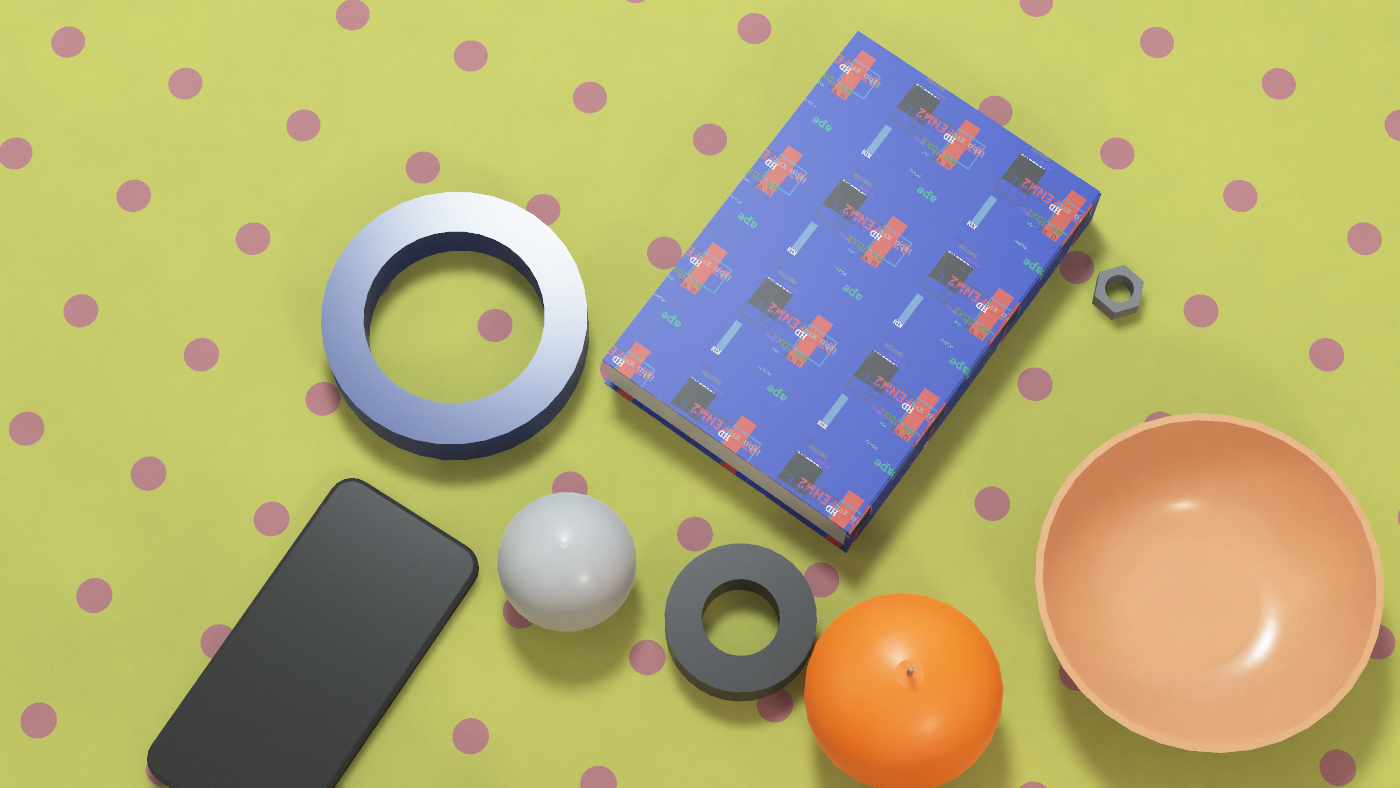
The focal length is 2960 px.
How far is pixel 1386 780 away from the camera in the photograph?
1.21 m

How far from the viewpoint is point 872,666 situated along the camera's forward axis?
115.0 centimetres

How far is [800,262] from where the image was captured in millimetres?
1239

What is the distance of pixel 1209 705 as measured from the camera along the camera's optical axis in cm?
120.8

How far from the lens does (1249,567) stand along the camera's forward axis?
4.039 ft

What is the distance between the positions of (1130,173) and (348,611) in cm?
38.6

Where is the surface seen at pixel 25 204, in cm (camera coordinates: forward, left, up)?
(128.1, 29.2, 8.2)

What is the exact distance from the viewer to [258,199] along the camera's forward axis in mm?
1282

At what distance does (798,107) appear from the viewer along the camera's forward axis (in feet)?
4.13

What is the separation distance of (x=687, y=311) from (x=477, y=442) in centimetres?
10.3

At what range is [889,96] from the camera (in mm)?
1262

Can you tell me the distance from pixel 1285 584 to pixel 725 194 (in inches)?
11.41

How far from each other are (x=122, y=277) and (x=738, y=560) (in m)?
0.29

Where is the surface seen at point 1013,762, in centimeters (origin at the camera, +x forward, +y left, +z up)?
(121.1, -12.8, -15.1)

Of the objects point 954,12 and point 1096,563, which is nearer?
point 1096,563

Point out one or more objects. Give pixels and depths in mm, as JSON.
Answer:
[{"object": "nut", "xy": [1121, 278], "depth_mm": 1266}]
